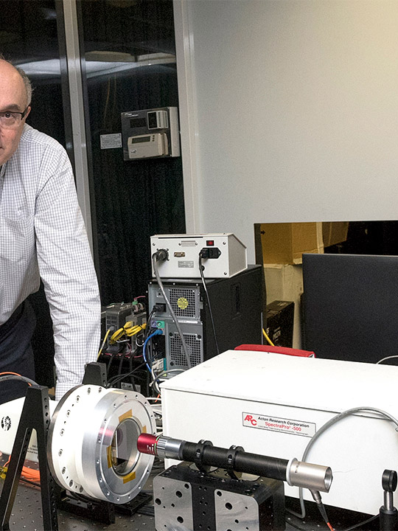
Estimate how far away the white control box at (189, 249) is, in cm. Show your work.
Edge pixels: (151, 253), (246, 251)
Real span ≈ 34.6 cm
Span in the image = sqrt((246 - 151)^2 + (253 - 251)^2) = 95 px
Focal length ≈ 600 px
Depth = focal length * real span / span in the image = 600 * 34.6 / 95 = 218.5 cm
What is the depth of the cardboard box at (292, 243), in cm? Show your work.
Edge pixels: (261, 244), (323, 242)
Real span ≈ 30.2 cm
Span in the image = sqrt((323 - 261)^2 + (244 - 242)^2) = 62 px
Depth = focal length * real span / span in the image = 600 * 30.2 / 62 = 292.3 cm
